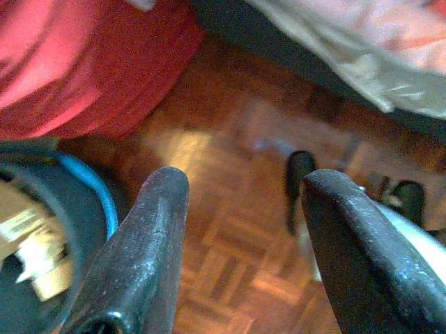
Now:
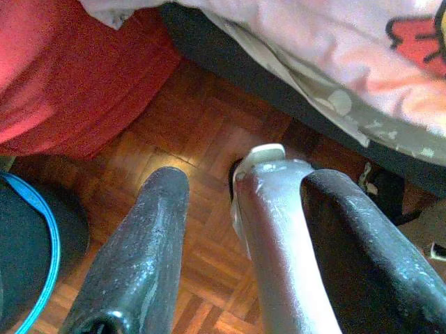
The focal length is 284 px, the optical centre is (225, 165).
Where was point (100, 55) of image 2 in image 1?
[134, 39]
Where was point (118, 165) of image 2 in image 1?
[151, 141]
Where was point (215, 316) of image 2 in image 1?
[250, 274]
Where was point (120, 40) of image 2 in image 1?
[149, 21]
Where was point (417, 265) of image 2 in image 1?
on the gripper
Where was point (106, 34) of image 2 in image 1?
[138, 17]
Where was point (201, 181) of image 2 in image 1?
[229, 152]
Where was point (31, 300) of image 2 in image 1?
hidden
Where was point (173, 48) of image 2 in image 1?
[197, 24]
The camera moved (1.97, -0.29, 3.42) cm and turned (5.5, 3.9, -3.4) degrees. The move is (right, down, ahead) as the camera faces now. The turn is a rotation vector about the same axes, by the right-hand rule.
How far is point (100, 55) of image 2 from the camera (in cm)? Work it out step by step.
Match in image 1: (134, 39)
Lens distortion: small
Without the rotation = (134, 39) rotated by (-5.5, -3.9, 3.4) degrees = (123, 62)
Disparity in x = 123 - 100 = 23 px
Pixels from centre = 123 - 225 = -102 px
Depth = (focal length * move right - pixels from centre * move ahead) / disparity = (284 * 1.97 - (-102) * 3.42) / 23 = (559.48 - (-348.84)) / 23 = 908.32 / 23 = 39.5 cm
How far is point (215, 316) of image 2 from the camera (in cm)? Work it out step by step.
Match in image 1: (250, 274)
Lens distortion: small
Without the rotation = (250, 274) rotated by (-5.5, -3.9, 3.4) degrees = (224, 307)
Disparity in x = 224 - 215 = 9 px, too small to triangulate
Estimated depth ≈ 63.8 cm
